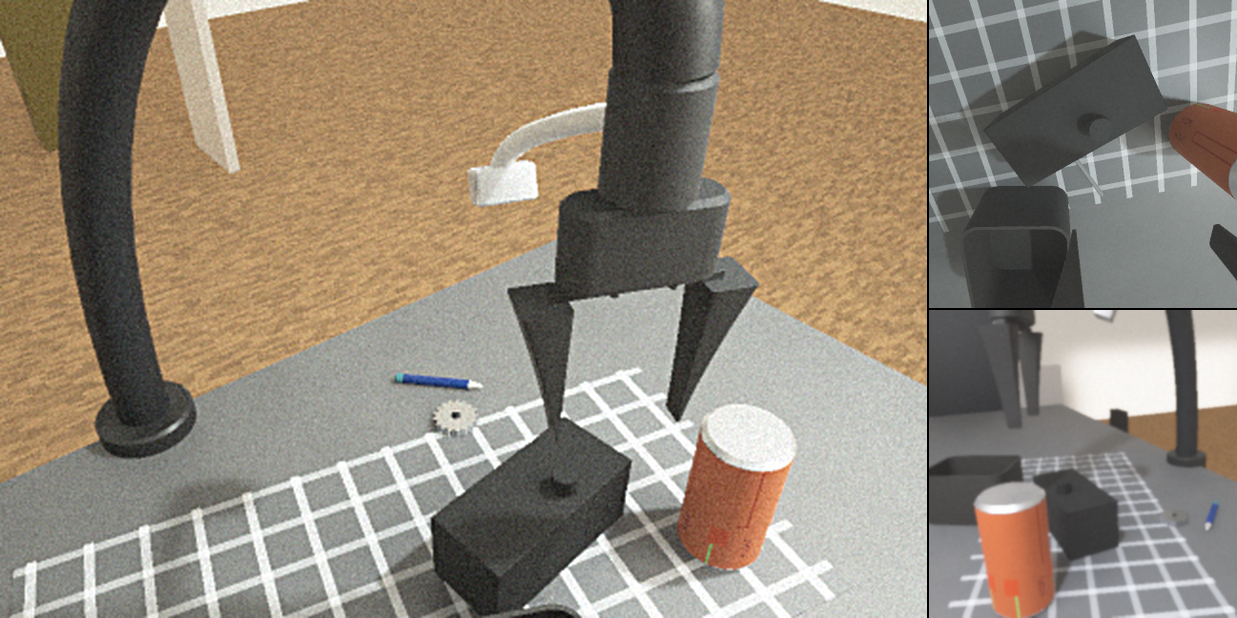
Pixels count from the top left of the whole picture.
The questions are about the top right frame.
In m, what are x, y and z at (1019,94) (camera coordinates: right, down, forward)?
(-0.071, -0.068, 0.273)

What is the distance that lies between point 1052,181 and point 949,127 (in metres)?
0.140

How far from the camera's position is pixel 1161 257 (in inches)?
15.04

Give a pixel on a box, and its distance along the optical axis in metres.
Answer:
(1070, 109), 0.216 metres

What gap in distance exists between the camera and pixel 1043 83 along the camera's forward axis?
0.890 ft

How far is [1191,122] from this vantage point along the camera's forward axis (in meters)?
0.262

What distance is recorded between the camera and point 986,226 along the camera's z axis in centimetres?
23.7

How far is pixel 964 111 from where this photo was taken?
0.274 metres

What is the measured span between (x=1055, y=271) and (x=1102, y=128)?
256mm

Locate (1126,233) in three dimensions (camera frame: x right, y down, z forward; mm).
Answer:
(62, 114, 359)

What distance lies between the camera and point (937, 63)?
0.253 m

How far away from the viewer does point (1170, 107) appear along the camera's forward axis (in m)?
0.295

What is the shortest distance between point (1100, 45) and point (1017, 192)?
0.638ft

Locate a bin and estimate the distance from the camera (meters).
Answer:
(1016, 258), 0.355 meters

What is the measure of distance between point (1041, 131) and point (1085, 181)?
122 mm

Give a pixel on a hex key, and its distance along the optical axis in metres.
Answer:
[1089,177], 0.314 metres

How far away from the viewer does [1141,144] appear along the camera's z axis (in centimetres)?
30.9
